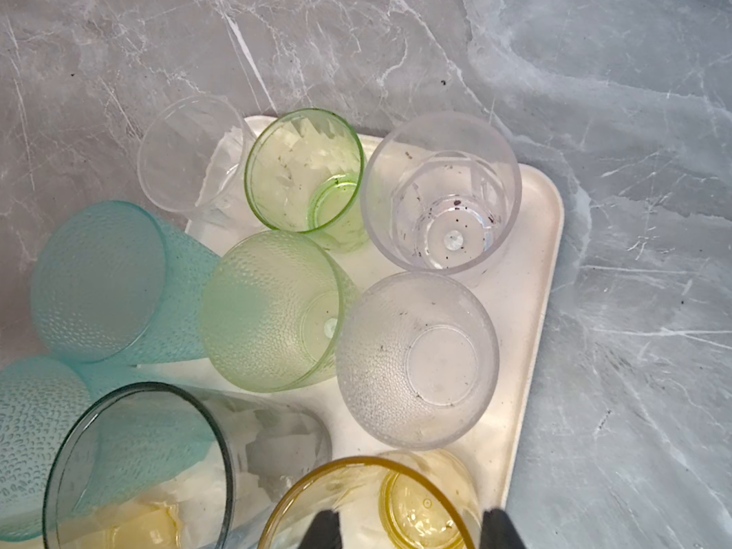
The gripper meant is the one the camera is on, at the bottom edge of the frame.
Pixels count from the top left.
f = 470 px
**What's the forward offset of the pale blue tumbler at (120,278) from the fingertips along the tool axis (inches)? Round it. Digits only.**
6

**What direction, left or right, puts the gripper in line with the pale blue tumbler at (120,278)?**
left

